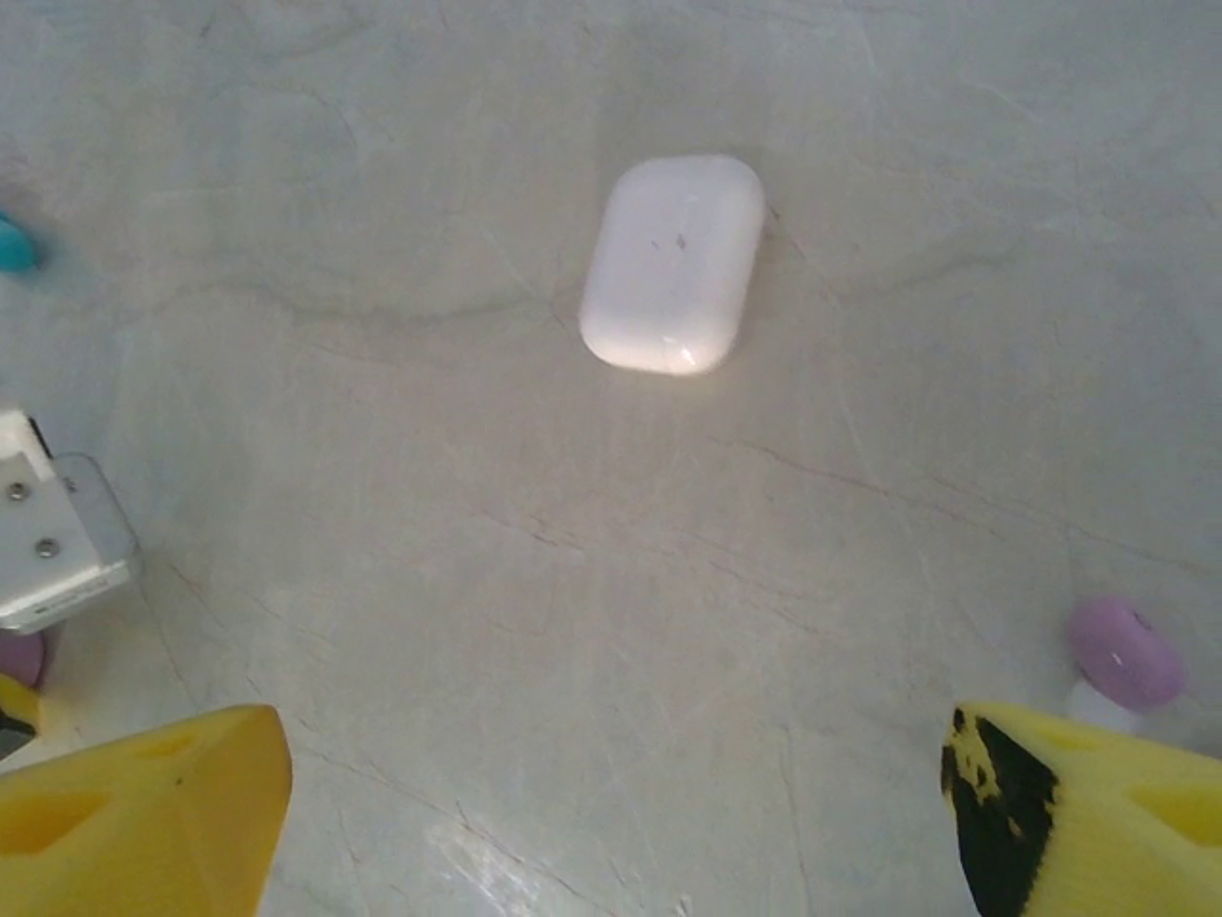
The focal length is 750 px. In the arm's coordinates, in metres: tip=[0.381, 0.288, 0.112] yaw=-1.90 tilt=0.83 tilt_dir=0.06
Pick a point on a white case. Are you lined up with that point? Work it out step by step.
White case: pixel (673, 262)
Where the gripper would land, going straight down: (765, 715)
Gap right in the image ≈ -0.011 m
Gap up in the image ≈ 0.110 m
Image right, in the arm's axes = (cos(yaw), sin(yaw)) = (cos(-1.90), sin(-1.90)) = (-0.323, -0.946)
Image up, in the arm's axes = (-sin(yaw), cos(yaw)) = (0.946, -0.323)
Move = gap right · image right + gap up · image up = -0.011 · (-0.323, -0.946) + 0.110 · (0.946, -0.323) = (0.108, -0.025) m
Target = tip + move = (0.381, 0.288) + (0.108, -0.025) = (0.489, 0.263) m
Length of the move = √(0.108² + (-0.025)²) = 0.111 m
Lined up (within 0.02 m)? 0.111 ≥ 0.02, so no
